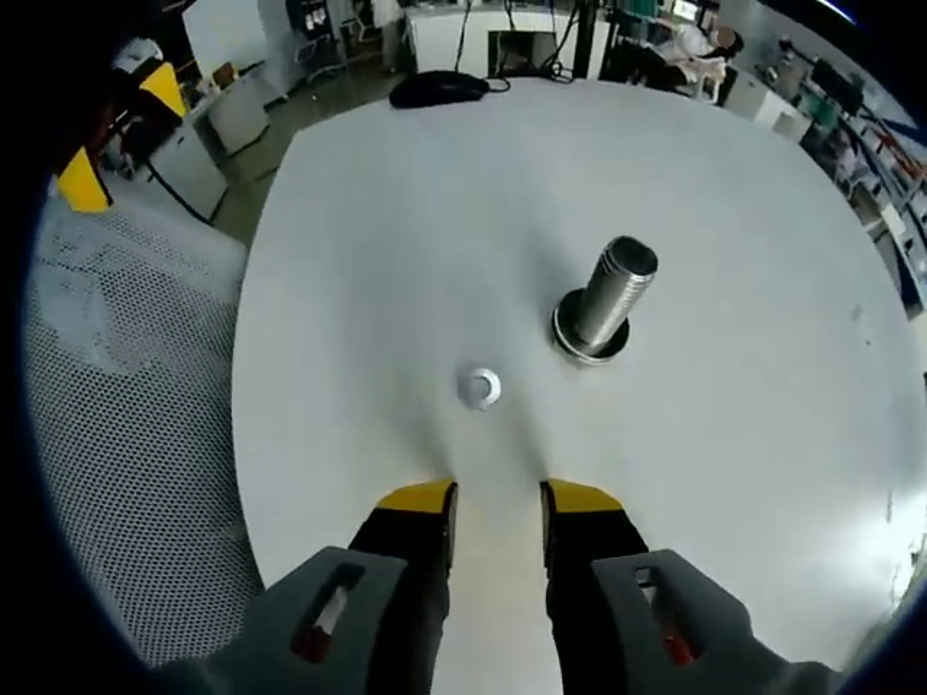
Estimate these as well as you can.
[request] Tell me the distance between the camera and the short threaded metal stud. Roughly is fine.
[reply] The short threaded metal stud sits about 10 cm away.
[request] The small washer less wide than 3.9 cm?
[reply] yes
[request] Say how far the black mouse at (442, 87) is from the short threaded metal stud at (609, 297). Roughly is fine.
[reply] They're about 31 cm apart.
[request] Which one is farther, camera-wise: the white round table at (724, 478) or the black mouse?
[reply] Farther: the black mouse
